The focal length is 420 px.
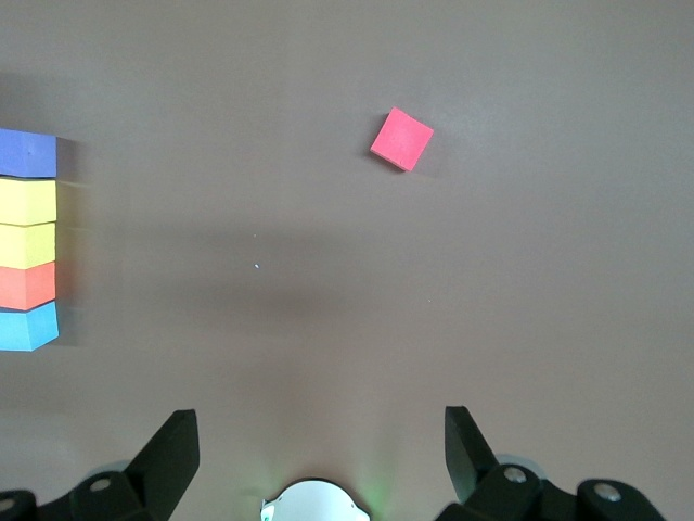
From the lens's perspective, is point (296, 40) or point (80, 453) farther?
point (80, 453)

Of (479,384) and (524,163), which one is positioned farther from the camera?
(479,384)

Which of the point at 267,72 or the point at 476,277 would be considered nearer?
the point at 267,72

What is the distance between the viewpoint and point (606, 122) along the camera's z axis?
579mm

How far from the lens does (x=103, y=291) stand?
0.66 metres

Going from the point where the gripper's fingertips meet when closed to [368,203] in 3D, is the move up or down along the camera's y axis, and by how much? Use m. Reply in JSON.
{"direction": "up", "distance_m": 0.145}

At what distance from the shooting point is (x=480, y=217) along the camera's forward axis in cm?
61.4

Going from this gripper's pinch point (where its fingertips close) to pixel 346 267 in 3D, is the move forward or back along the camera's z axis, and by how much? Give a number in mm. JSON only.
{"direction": "forward", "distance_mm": 473}

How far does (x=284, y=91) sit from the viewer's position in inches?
23.00

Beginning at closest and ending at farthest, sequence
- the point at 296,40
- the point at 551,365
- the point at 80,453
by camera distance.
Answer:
1. the point at 296,40
2. the point at 551,365
3. the point at 80,453

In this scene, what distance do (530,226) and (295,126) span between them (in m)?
0.37

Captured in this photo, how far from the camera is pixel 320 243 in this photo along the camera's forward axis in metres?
0.63

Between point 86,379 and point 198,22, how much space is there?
586mm

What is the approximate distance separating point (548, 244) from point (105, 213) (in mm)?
665

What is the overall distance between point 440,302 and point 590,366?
0.26 meters

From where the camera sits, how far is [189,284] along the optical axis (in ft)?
2.14

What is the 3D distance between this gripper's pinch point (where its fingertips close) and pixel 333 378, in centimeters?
53.0

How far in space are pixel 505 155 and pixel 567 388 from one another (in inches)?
15.07

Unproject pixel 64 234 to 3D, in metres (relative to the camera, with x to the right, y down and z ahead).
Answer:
(-0.439, -0.042, 0.640)

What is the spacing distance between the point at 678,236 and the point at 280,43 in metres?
0.64

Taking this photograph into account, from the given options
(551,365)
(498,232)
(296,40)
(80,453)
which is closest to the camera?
(296,40)

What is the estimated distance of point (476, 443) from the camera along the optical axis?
0.399 ft

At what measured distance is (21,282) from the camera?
0.59m

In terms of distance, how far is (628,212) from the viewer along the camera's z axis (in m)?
0.60

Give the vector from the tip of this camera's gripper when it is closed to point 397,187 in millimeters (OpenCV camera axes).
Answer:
(80, -168, 445)

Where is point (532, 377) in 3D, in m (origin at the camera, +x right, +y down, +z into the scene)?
(0.293, 0.183, 0.666)

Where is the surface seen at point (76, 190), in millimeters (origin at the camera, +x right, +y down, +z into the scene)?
(-410, -108, 624)
